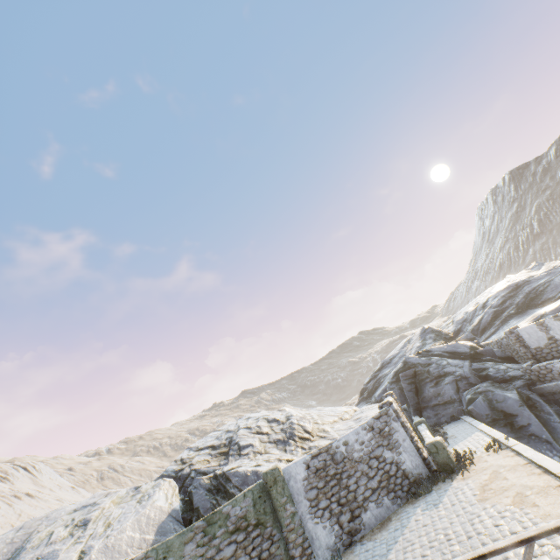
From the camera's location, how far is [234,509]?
952 centimetres

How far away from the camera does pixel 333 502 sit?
33.4ft

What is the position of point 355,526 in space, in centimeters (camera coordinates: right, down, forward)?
(268, 873, 992)

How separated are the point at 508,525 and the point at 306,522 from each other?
6.00m

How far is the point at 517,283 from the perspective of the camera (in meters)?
27.5

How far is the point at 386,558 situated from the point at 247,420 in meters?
16.7

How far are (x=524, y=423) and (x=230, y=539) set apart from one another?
52.8ft

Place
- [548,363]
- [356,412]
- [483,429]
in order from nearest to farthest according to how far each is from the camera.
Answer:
[483,429] → [548,363] → [356,412]

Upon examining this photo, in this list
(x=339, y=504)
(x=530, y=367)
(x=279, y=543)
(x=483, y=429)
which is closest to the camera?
(x=279, y=543)

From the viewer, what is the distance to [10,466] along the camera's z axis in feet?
179

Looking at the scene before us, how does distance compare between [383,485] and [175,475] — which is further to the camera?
[175,475]

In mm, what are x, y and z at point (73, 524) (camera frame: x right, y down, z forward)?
(-8400, 9969, 11414)

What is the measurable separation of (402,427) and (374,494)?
290cm

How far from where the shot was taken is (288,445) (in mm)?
17031

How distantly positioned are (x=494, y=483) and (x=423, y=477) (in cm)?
303

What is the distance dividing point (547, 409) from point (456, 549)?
509 inches

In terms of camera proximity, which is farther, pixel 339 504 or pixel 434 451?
pixel 434 451

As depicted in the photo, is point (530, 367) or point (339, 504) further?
point (530, 367)

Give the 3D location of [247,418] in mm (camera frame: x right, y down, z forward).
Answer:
(-2785, 11771, 23766)

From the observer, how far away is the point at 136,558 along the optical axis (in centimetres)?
847

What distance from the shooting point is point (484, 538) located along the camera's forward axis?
22.2 feet

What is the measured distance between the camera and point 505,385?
1706cm

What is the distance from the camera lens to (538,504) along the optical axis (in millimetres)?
6945
